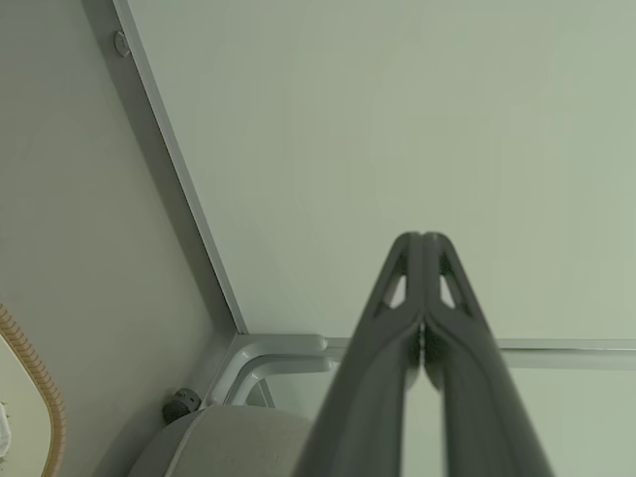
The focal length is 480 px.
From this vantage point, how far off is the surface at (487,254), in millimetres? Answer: 750 millimetres
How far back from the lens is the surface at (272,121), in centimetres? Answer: 70.8 centimetres
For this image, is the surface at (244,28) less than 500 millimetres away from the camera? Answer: no
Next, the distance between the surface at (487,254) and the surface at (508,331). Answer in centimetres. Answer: 18.1 centimetres
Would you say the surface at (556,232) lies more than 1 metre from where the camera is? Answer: no
